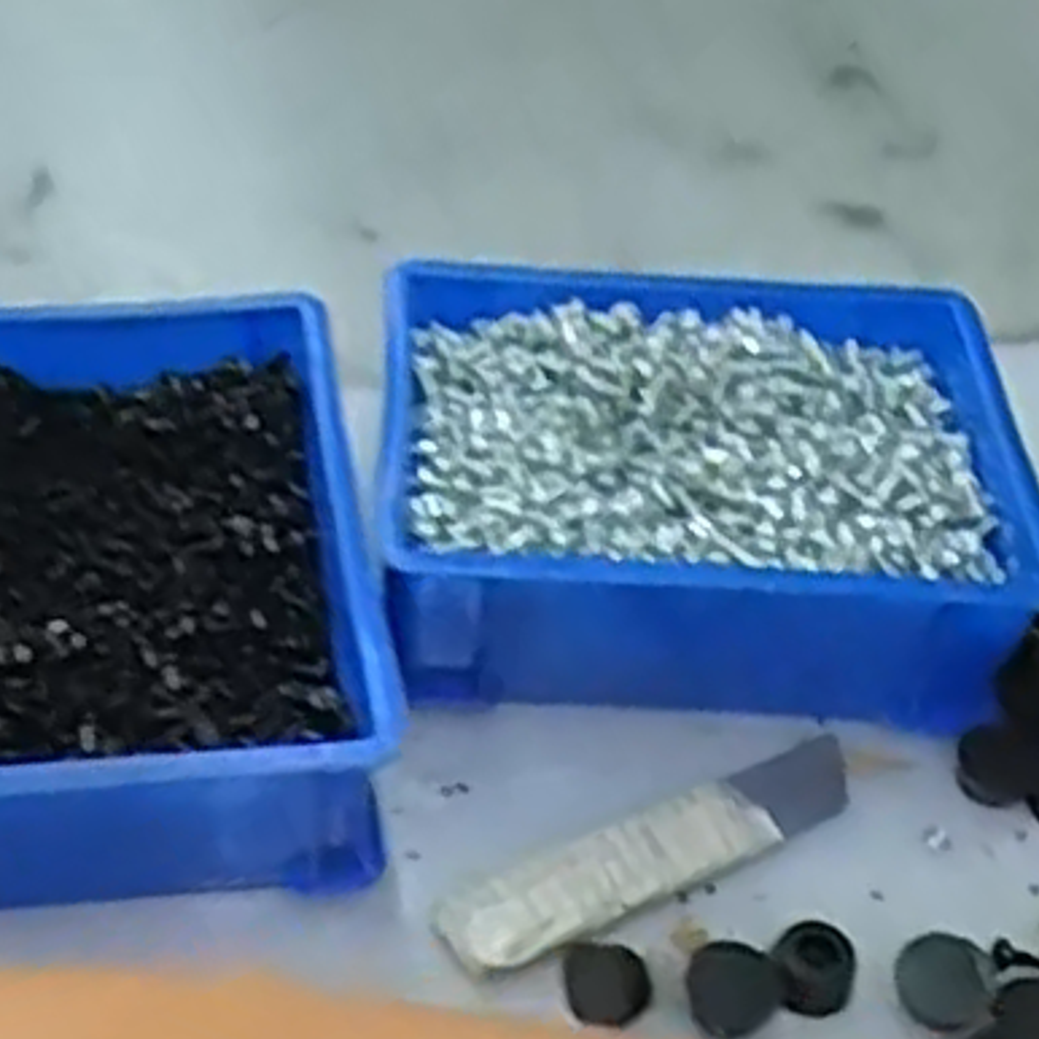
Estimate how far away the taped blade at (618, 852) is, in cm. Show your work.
Endpoints: (448, 948), (844, 763)
Physical size ~ 12.2 cm
Apparent size = sqrt((844 - 448)**2 + (948 - 763)**2) = 437 px
Focal length ~ 1660 px
Depth = focal length * physical size / apparent size = 1660 * 12.2 / 437 = 46.3 cm
